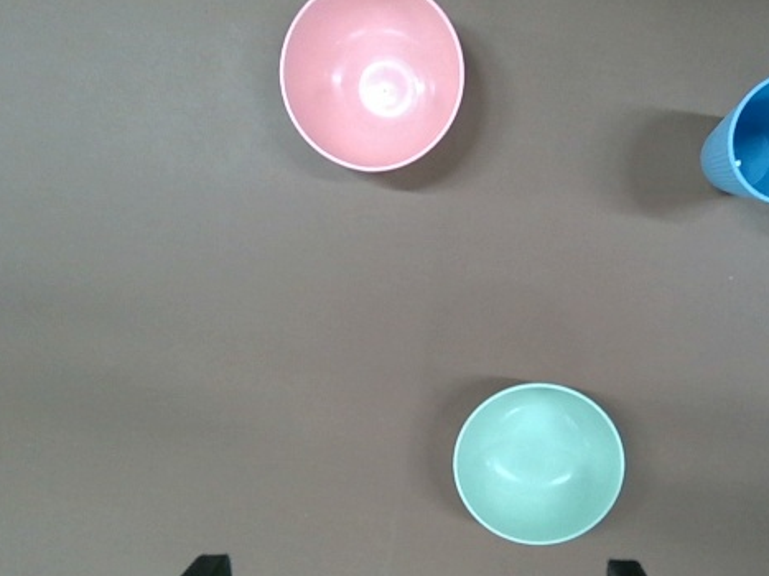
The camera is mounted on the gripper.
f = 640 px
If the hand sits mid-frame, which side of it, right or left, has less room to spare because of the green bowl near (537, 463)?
Right
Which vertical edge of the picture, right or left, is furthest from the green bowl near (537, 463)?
Left
